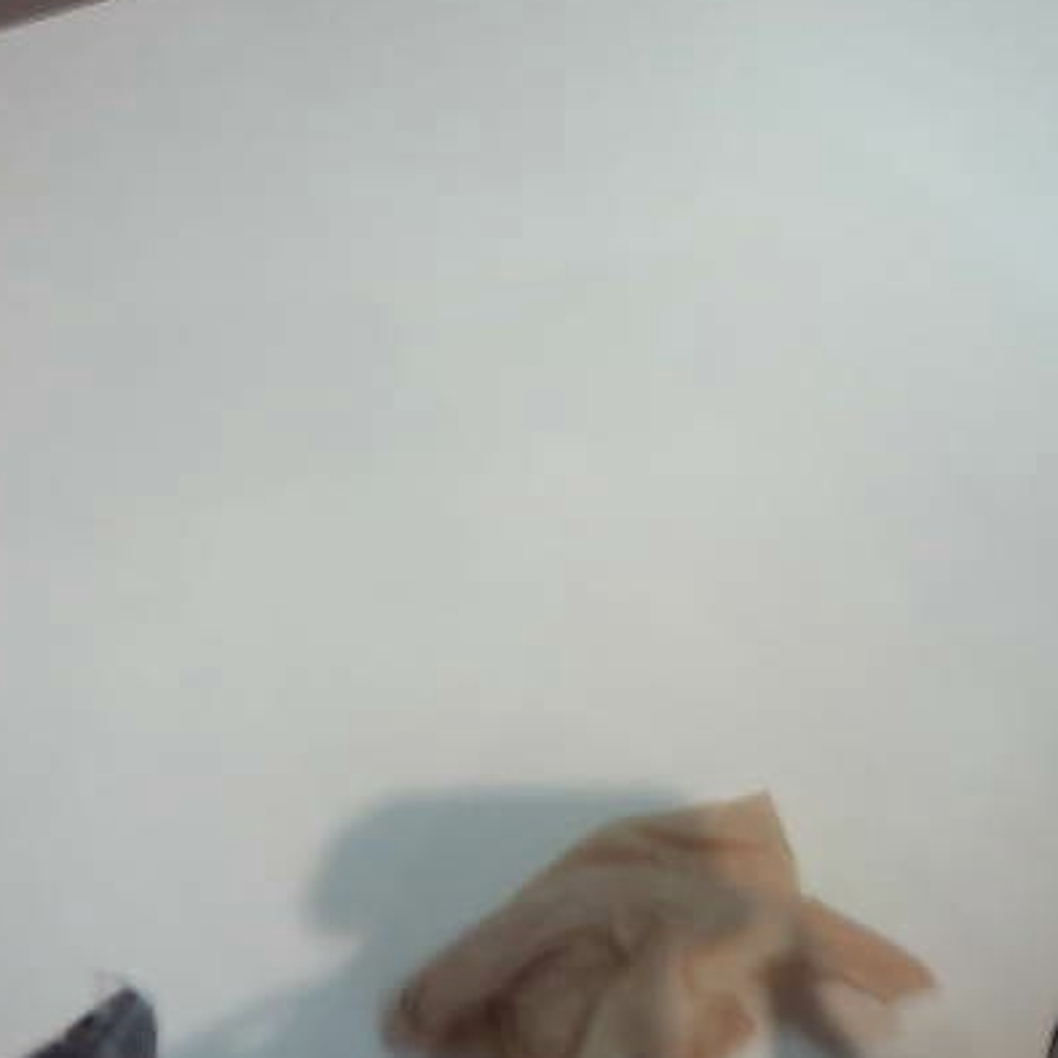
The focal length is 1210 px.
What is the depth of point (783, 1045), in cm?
25.5
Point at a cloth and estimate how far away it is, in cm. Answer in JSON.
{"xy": [673, 933], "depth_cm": 22.3}
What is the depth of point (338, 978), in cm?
26.1
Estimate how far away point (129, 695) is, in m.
0.297
